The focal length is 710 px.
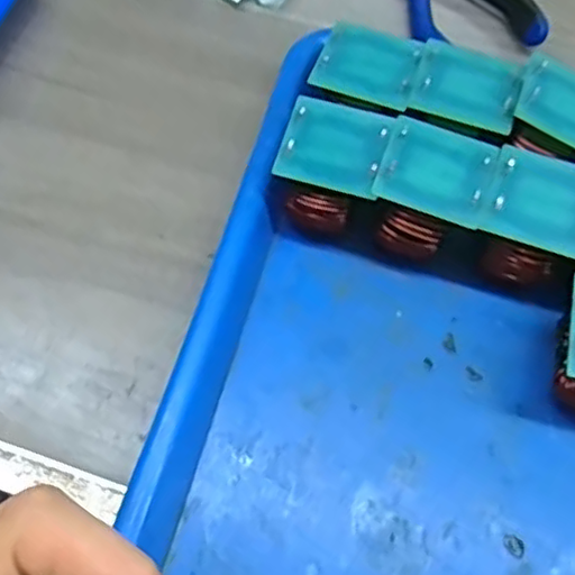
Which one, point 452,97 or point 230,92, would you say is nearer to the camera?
point 452,97

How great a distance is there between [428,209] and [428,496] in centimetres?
12.1

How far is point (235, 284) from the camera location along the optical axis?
318 mm

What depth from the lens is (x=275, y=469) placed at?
299 millimetres

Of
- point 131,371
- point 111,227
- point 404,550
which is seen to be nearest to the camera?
point 404,550

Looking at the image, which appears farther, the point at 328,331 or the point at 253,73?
the point at 253,73

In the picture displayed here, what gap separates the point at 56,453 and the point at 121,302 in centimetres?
7.8

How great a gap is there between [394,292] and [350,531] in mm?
116

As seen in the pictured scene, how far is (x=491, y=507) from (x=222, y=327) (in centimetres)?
13.6

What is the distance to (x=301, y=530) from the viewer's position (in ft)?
0.94

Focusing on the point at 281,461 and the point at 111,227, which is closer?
the point at 281,461

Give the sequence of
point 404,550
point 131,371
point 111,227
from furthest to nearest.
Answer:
point 111,227 > point 131,371 > point 404,550

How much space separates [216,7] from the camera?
1.414 ft

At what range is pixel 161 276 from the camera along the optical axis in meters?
0.34

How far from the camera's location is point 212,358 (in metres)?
0.31

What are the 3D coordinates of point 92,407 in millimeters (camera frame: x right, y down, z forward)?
(-88, 54, 310)

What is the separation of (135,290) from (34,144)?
0.341 ft

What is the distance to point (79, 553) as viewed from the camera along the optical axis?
0.12 meters

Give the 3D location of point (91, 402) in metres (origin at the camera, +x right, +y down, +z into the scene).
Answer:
(-0.089, 0.052, 0.311)

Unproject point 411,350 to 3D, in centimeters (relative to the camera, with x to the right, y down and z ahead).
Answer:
(5.6, 3.0, 33.0)

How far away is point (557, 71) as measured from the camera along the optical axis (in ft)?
1.15

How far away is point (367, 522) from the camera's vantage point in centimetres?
29.0

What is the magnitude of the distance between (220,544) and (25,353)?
0.13m
